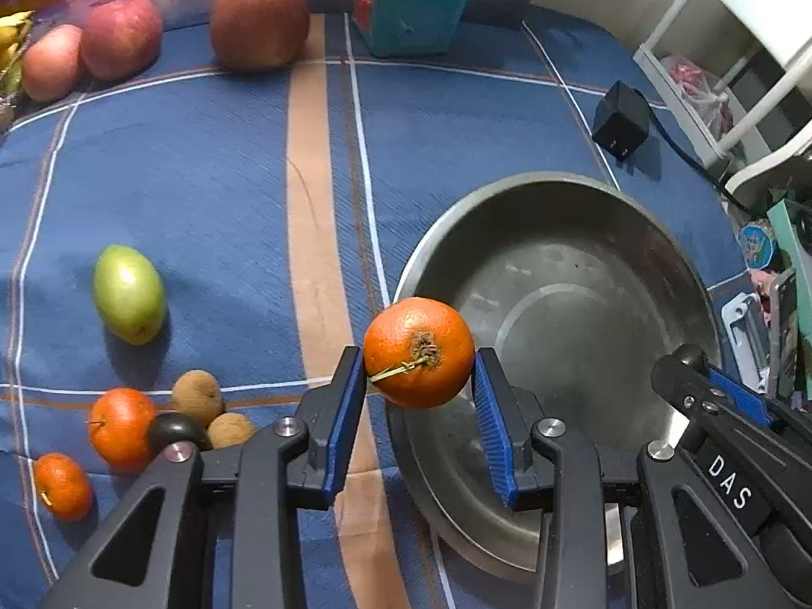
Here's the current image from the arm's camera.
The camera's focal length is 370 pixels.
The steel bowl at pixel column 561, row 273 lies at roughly 9 inches from the camera.
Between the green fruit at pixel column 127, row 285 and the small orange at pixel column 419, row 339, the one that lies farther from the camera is the green fruit.
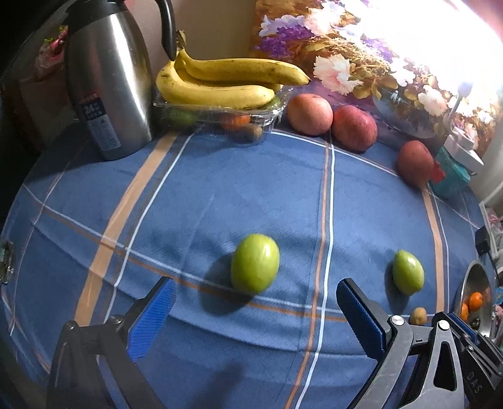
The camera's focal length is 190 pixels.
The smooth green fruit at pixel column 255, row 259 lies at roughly 6 inches from the camera.
